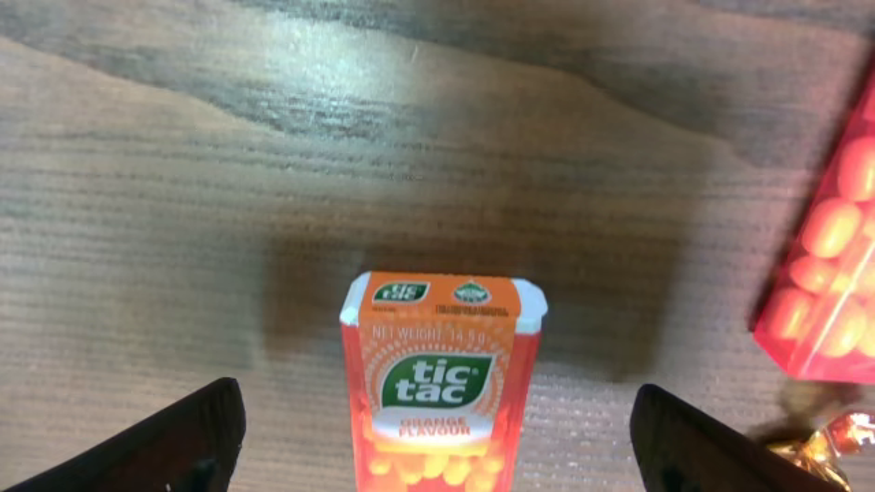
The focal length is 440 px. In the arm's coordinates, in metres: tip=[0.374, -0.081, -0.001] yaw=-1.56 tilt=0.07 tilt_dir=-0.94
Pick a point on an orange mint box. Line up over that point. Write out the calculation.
Orange mint box: pixel (445, 390)
Going straight down, the gripper lands at: (429, 411)
Gap right in the picture ≈ 0.004 m
Gap up in the picture ≈ 0.010 m
Picture right, in the arm's axes = (cos(yaw), sin(yaw)) = (cos(-1.56), sin(-1.56)) = (0.011, -1.000)
Picture up, in the arm's axes = (-sin(yaw), cos(yaw)) = (1.000, 0.011)
Move = gap right × picture right + gap up × picture up = 0.004 × (0.011, -1.000) + 0.010 × (1.000, 0.011) = (0.010, -0.004) m
Goal = tip + move = (0.374, -0.081) + (0.010, -0.004) = (0.384, -0.085) m
Distance to move = √(0.010² + (-0.004)²) = 0.011 m
Lined up before the move (within 0.02 m)? 0.011 < 0.02, so yes
